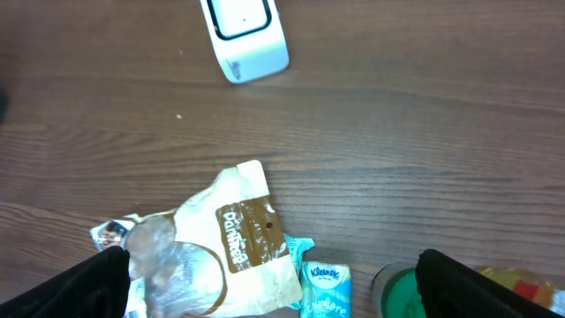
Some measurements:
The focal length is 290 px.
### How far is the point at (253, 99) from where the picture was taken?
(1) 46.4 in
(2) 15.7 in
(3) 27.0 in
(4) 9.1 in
(2) 15.7 in

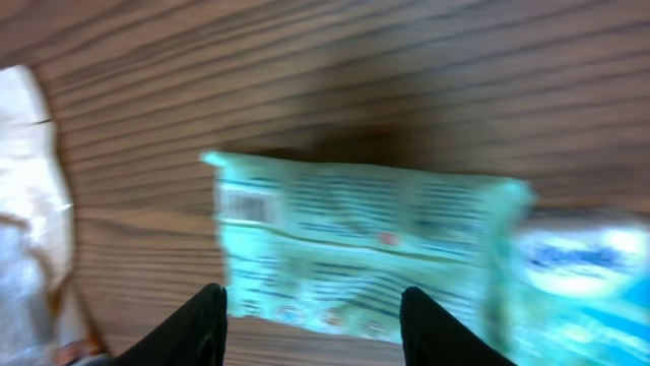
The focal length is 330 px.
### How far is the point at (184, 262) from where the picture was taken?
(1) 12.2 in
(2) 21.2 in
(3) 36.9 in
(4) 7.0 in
(4) 7.0 in

